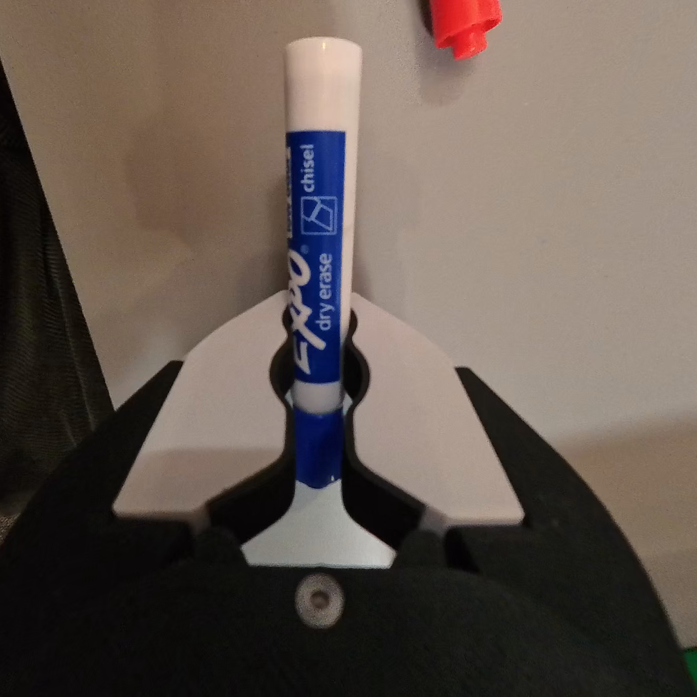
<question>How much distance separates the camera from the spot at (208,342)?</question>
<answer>10.1 cm.</answer>
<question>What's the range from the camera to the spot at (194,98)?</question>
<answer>12.1 cm.</answer>
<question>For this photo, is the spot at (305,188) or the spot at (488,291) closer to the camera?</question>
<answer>The spot at (305,188).</answer>
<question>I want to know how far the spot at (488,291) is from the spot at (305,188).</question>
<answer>8.8 cm.</answer>
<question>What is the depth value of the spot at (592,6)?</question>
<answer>12.3 cm.</answer>
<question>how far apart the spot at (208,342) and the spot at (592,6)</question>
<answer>15.4 cm.</answer>
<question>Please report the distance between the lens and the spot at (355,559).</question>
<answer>19.3 cm.</answer>
